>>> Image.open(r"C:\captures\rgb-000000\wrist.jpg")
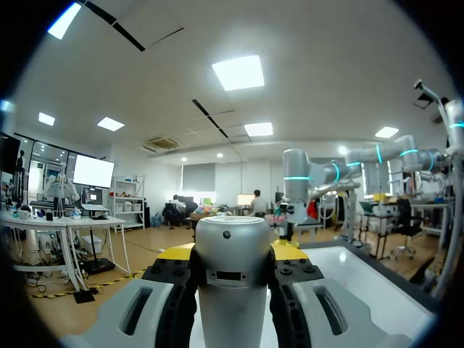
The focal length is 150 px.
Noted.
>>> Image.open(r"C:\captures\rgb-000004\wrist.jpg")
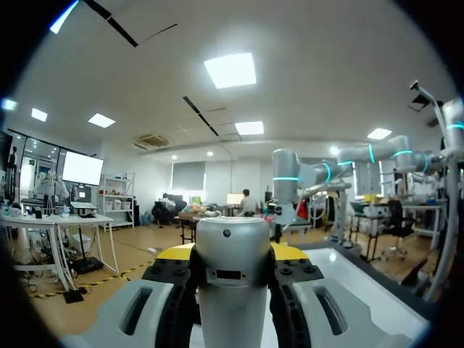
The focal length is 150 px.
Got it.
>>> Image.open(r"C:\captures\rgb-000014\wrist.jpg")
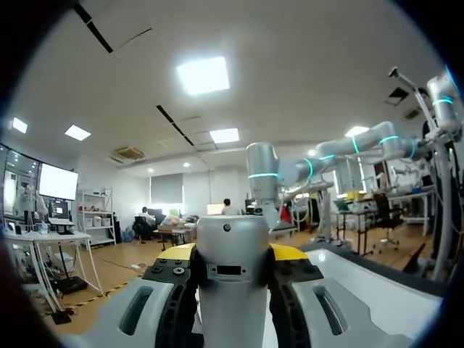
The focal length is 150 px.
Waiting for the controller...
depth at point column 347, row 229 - 3.0 meters
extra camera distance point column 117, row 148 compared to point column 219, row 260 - 3.0 meters
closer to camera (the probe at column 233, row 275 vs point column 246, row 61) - the probe at column 233, row 275
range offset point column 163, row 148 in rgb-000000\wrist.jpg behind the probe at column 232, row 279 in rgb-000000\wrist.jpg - 4.5 meters
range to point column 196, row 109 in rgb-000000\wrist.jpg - 2.6 meters
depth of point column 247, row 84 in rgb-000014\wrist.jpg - 1.9 meters
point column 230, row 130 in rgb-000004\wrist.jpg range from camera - 3.6 meters
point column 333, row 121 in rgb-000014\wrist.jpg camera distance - 2.9 meters
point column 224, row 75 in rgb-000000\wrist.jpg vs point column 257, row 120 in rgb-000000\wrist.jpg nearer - point column 224, row 75 in rgb-000000\wrist.jpg
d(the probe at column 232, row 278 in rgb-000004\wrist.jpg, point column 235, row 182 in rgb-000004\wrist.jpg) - 5.0 meters
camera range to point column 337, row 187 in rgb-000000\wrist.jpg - 1.7 meters
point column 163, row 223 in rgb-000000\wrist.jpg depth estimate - 5.0 meters
